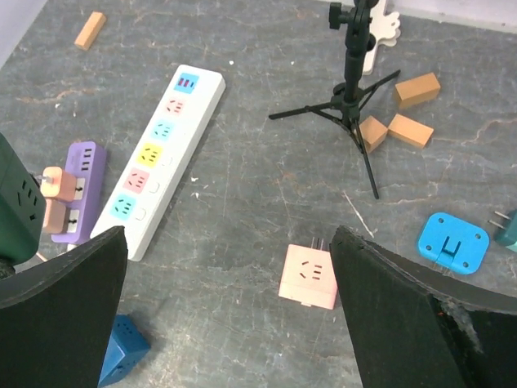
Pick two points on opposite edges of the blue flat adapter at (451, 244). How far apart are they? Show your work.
Physical size ≈ 5.9 cm
Opposite edges: (443, 266), (462, 219)
Apparent size = sqrt((462 - 443)^2 + (266 - 219)^2) = 51 px
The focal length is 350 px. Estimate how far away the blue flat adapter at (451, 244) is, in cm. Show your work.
Depth = focal length * physical size / apparent size = 350 * 5.9 / 51 = 40.5 cm
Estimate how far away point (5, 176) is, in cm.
17.6
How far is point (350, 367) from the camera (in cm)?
39.6
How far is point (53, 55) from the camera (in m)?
0.676
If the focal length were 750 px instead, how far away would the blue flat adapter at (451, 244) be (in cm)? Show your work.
Depth = focal length * physical size / apparent size = 750 * 5.9 / 51 = 86.8 cm
